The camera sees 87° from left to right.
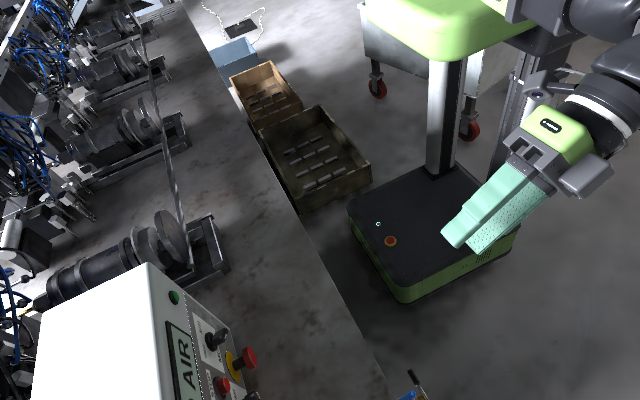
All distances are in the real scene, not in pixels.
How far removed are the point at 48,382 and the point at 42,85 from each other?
125.6cm

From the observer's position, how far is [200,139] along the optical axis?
1116 mm

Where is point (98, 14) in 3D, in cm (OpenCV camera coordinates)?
(-312.7, -261.9, 479.3)

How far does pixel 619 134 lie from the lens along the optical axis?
0.298 m

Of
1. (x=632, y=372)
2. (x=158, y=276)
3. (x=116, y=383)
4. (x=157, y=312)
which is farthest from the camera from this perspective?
(x=632, y=372)

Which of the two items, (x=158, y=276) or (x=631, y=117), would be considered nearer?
(x=631, y=117)

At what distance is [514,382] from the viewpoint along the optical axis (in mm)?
1215

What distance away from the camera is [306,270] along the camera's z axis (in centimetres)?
72.7

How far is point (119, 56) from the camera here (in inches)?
53.65

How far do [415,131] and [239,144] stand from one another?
55.18 inches

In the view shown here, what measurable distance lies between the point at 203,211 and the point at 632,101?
0.850 m

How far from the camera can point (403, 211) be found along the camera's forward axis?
1.448 m

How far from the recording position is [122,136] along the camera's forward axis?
3.312ft

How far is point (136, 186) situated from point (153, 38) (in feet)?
3.674

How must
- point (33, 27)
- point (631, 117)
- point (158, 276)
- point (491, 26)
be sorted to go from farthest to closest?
point (33, 27)
point (491, 26)
point (158, 276)
point (631, 117)

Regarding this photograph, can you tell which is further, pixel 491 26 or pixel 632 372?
pixel 632 372

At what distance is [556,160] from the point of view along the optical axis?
29.5cm

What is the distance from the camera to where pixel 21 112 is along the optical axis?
1080 mm

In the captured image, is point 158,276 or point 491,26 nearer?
point 158,276

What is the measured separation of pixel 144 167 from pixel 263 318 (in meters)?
0.682

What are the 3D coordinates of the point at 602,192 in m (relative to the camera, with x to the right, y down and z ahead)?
(1.339, -0.036, 1.610)

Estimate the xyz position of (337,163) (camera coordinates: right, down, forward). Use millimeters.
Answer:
(108, -225, 2095)

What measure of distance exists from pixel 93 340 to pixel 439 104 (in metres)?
1.205
